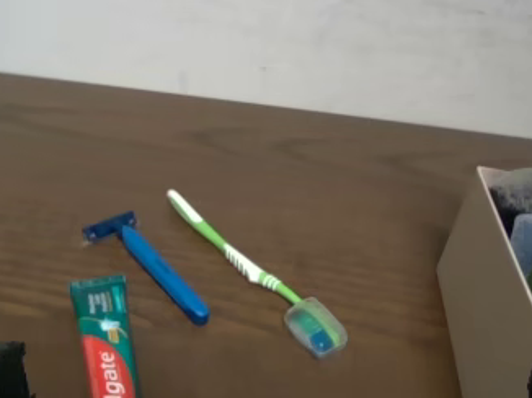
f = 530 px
**side-to-side offset of the green-and-white toothbrush near (310, 322) from fingertips
Tell me briefly.**
Probably 0.024 m to the right.

**if the hand moves 0.3 m straight ahead, does it still fall short of the toothpaste tube near (97, 294)**
no

**How far must you still advance to be level with the green-and-white toothbrush near (310, 322)? Tell me briefly.**
0.179 m in the pointing direction.

**The toothpaste tube near (97, 294), relative to the gripper: left side or right side? Tell me briefly.**
Pretty sure it's left.

